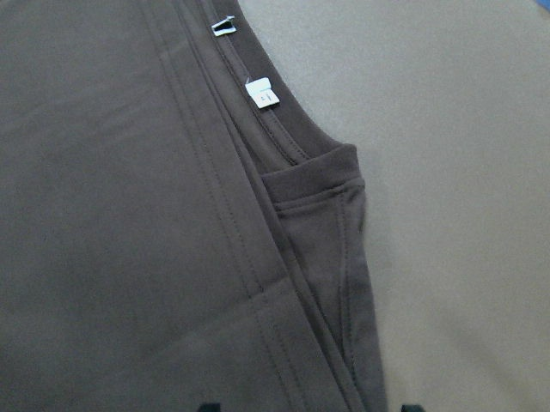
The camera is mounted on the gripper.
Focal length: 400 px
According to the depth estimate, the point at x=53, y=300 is nineteen centimetres from the camera.
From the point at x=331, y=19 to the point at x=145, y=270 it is eighteen centimetres.
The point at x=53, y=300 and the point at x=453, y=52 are twenty-four centimetres apart.
